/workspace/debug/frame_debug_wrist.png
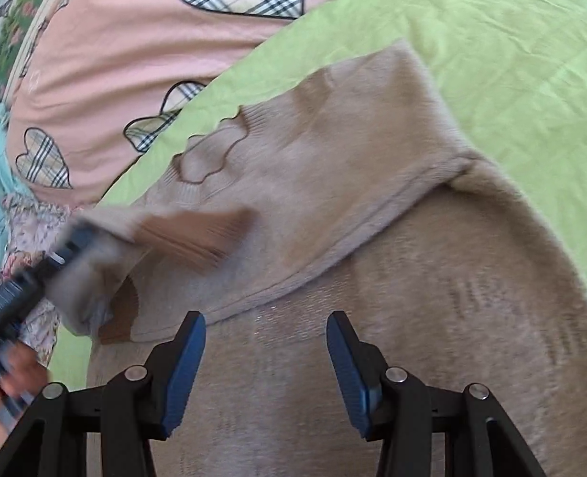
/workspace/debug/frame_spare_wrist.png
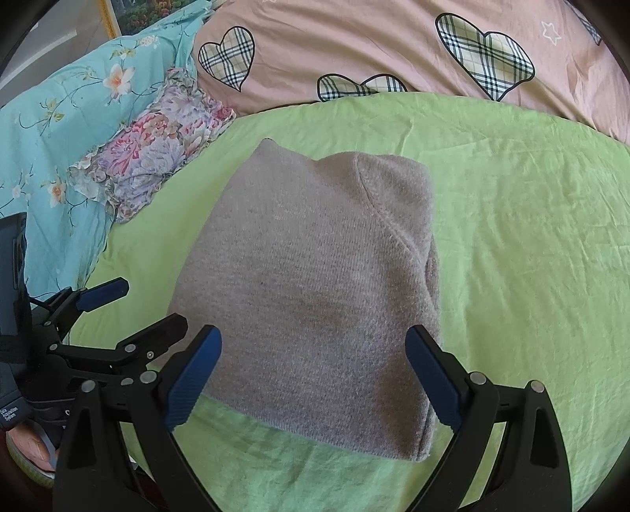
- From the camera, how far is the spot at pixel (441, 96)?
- As far as I can tell, the spot at pixel (441, 96) is 0.35 metres from the camera.
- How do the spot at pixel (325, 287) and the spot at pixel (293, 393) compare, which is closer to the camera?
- Of the spot at pixel (325, 287) and the spot at pixel (293, 393), nearest the camera position is the spot at pixel (293, 393).
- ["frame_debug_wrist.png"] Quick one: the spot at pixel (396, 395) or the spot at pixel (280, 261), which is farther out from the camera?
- Of the spot at pixel (280, 261) and the spot at pixel (396, 395), the more remote from the camera is the spot at pixel (280, 261).
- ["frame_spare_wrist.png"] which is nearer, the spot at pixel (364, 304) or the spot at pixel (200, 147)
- Between the spot at pixel (364, 304) and the spot at pixel (200, 147), the one more in the foreground is the spot at pixel (364, 304).
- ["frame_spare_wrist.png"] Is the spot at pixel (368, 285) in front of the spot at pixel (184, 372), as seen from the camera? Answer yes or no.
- no
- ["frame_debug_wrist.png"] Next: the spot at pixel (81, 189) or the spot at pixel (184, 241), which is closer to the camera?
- For the spot at pixel (81, 189) versus the spot at pixel (184, 241), closer to the camera is the spot at pixel (184, 241).
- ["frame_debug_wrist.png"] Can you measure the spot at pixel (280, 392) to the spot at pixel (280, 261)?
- Straight-line distance, the spot at pixel (280, 392) to the spot at pixel (280, 261): 0.09 metres.
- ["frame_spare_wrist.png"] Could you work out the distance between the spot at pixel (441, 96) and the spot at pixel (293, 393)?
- The straight-line distance between the spot at pixel (441, 96) and the spot at pixel (293, 393) is 0.53 metres.
